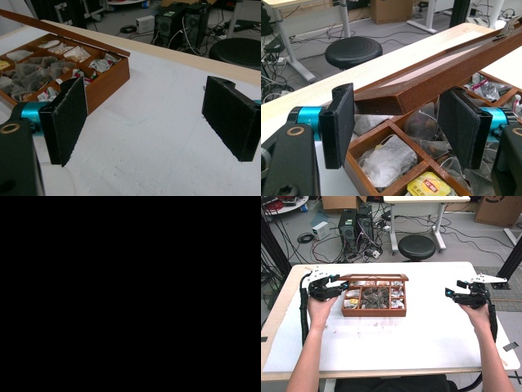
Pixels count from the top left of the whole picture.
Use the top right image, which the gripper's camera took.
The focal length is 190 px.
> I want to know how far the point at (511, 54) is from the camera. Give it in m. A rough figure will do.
roughly 0.48 meters
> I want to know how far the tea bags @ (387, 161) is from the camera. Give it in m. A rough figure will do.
roughly 0.19 meters
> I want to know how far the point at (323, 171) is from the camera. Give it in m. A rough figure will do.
roughly 0.23 meters
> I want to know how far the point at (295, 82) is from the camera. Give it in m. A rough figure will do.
roughly 1.52 meters
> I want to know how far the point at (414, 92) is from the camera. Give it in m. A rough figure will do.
roughly 0.08 meters
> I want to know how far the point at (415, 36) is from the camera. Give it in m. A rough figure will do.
roughly 2.23 meters
